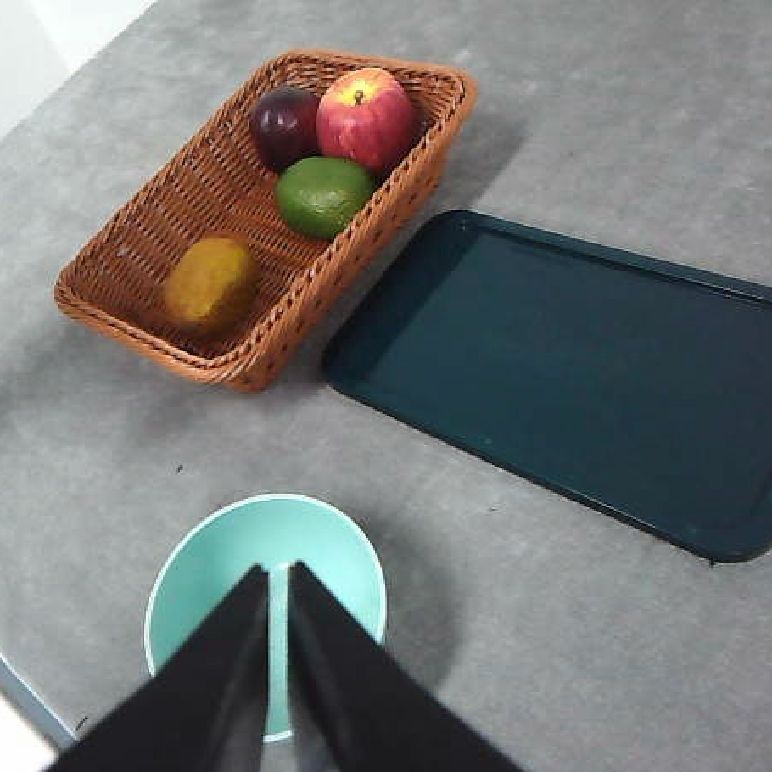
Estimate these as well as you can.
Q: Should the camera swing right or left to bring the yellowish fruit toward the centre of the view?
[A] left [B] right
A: [A]
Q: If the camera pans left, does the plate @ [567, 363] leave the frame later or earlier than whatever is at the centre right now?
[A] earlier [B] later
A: [A]
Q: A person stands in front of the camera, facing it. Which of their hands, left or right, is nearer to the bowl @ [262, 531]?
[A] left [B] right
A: [B]
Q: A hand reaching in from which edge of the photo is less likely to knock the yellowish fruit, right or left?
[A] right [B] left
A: [A]
